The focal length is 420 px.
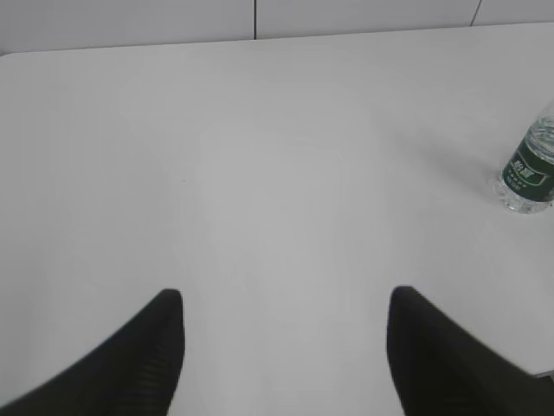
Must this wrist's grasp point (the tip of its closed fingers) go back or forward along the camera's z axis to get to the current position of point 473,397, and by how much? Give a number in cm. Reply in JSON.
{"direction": "back", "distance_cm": 4.8}

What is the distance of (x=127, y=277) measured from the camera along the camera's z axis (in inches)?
14.83

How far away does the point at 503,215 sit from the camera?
444mm

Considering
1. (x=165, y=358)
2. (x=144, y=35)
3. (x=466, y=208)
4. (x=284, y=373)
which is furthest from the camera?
(x=144, y=35)

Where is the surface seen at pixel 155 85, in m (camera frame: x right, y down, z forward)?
(-0.168, -0.149, 0.575)

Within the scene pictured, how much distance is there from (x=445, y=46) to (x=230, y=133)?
0.398m

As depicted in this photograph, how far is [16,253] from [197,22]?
413 mm

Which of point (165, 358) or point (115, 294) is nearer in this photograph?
point (165, 358)

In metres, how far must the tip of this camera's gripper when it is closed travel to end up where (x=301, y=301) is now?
0.257

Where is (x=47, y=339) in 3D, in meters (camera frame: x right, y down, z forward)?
(-0.183, 0.112, 0.337)

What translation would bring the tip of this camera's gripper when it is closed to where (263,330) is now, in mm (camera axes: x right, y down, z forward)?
(-15, 78, 230)

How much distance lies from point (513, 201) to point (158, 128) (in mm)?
401

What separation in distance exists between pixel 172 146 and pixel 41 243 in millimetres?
171

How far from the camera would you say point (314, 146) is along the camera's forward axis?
50.5cm

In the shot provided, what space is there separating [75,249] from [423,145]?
398 millimetres

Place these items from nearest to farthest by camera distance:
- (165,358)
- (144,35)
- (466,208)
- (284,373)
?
(165,358), (284,373), (466,208), (144,35)

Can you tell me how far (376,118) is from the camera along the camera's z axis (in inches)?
21.58

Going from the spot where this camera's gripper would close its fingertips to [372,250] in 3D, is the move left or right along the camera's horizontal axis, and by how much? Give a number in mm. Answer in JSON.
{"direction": "right", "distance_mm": 87}

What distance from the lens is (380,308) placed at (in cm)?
36.8

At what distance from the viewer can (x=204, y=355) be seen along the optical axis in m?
0.334

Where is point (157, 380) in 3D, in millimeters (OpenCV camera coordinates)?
(-28, 42, 97)

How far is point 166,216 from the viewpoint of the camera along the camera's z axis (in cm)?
42.5

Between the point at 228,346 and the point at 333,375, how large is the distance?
8.5 centimetres

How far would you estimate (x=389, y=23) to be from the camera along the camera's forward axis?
0.683 m

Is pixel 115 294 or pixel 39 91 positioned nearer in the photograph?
pixel 115 294

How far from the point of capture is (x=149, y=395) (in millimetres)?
92

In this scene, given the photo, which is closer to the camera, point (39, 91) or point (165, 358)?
point (165, 358)
